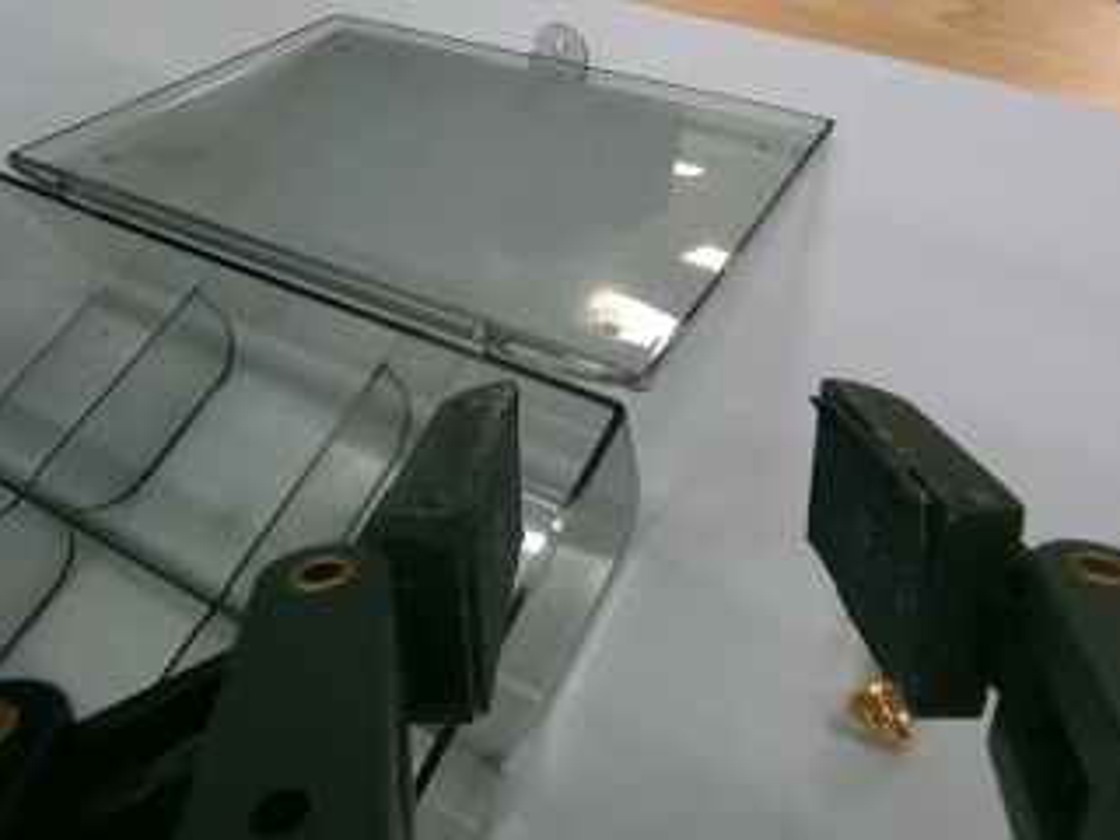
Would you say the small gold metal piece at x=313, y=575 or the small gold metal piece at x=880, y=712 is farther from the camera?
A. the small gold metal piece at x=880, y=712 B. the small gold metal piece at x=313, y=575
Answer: A
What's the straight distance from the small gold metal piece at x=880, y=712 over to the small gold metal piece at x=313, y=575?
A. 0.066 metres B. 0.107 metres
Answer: B
